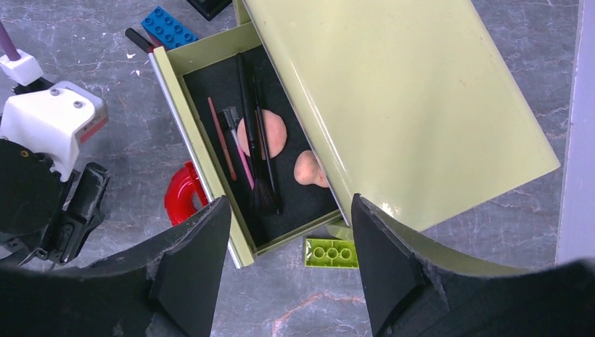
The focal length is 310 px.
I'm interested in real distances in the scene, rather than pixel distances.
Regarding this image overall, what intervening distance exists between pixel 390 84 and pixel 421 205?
0.09 m

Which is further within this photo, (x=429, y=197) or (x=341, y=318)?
(x=341, y=318)

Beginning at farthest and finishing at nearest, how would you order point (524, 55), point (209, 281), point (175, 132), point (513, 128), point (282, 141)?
1. point (524, 55)
2. point (175, 132)
3. point (282, 141)
4. point (513, 128)
5. point (209, 281)

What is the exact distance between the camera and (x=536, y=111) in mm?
439

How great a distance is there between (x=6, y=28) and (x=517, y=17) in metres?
0.70

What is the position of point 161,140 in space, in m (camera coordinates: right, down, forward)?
(-0.171, -0.035, 0.390)

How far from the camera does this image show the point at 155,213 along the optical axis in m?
0.38

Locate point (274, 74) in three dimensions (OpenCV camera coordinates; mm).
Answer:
(-29, -117, 391)

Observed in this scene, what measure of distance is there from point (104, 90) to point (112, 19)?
98 mm

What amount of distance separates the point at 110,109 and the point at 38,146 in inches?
6.45

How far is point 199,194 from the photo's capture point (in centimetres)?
36.6

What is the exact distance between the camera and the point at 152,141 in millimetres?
389

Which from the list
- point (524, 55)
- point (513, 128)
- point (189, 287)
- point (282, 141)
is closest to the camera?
point (189, 287)

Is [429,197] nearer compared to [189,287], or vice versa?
[189,287]

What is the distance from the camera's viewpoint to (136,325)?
62 millimetres

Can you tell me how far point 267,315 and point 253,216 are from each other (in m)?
0.12

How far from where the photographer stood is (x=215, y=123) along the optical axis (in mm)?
372

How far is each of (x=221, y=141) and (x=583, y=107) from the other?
50.9cm

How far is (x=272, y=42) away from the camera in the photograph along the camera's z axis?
0.23 meters

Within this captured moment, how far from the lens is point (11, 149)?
0.22 m

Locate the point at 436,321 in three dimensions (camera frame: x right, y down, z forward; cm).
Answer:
(2.8, 3.1, 6.3)

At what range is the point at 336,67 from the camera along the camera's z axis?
8.85 inches

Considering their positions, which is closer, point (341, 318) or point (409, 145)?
point (409, 145)
